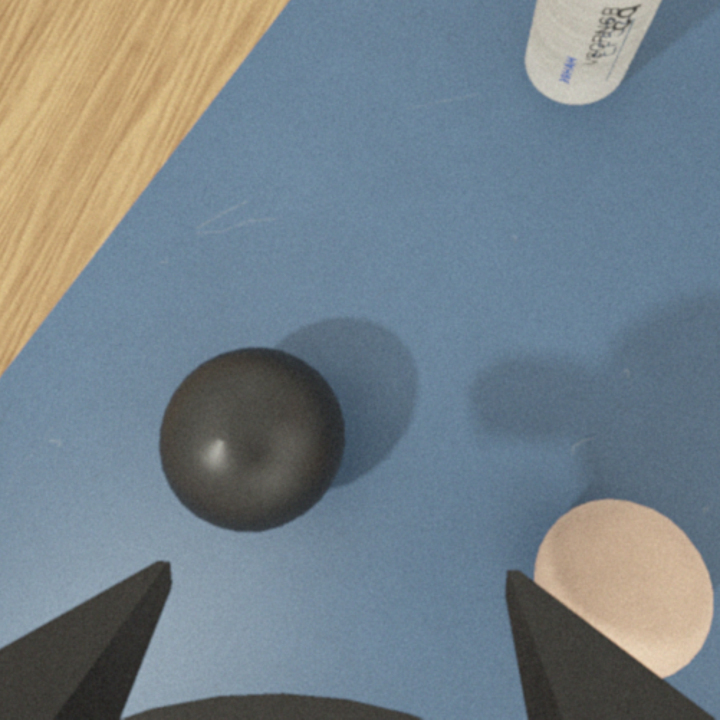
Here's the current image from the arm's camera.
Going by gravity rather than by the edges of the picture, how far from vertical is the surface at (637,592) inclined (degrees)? Approx. 81 deg.
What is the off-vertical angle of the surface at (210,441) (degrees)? Approx. 81 deg.
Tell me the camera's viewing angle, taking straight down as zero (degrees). Approx. 11 deg.
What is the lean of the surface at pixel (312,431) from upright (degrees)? Approx. 39 deg.
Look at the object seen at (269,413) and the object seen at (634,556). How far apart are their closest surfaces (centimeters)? Approx. 8 centimeters.
